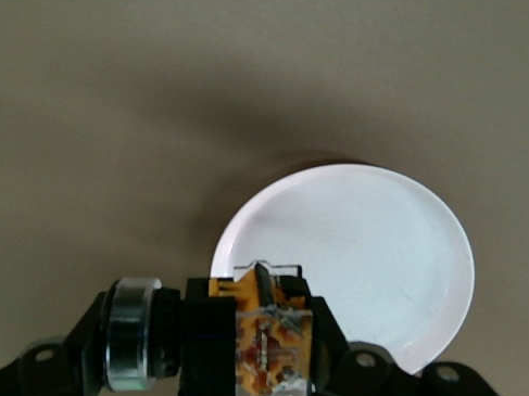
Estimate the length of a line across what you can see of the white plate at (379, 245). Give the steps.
Physical span ~ 17.4 cm
Opposite edges: (252, 198), (468, 304)
Span in the image = sqrt((468 - 252)**2 + (304 - 198)**2) = 241 px
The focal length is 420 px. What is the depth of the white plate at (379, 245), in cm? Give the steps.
Depth = focal length * physical span / span in the image = 420 * 17.4 / 241 = 30.3 cm
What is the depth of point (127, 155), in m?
0.299
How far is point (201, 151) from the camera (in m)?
0.296
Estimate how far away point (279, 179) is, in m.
0.279
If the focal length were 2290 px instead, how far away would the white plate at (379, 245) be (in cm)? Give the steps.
Depth = focal length * physical span / span in the image = 2290 * 17.4 / 241 = 165.3 cm
